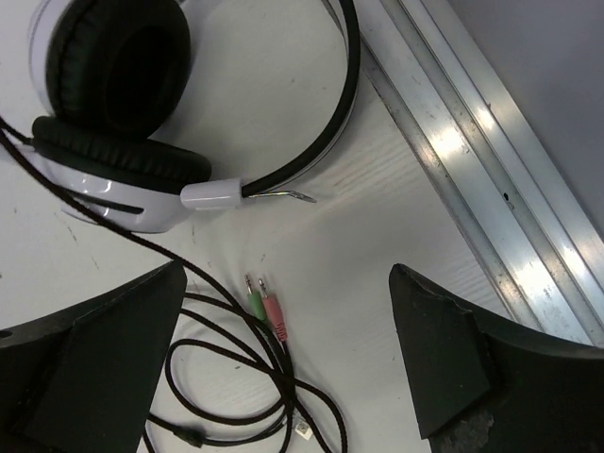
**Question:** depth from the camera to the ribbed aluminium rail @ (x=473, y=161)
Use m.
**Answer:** Looks like 0.216 metres.

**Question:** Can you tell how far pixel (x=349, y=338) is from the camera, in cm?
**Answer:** The depth is 25.2 centimetres.

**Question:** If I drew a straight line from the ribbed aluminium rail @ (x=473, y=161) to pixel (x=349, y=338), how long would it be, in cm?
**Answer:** It comes to 13.7 centimetres.

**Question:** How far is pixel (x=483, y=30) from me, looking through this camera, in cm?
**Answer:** That's 20.7 centimetres.

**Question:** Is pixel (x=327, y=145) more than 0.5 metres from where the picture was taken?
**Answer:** No.

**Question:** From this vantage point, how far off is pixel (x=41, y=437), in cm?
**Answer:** Roughly 7.3 centimetres.

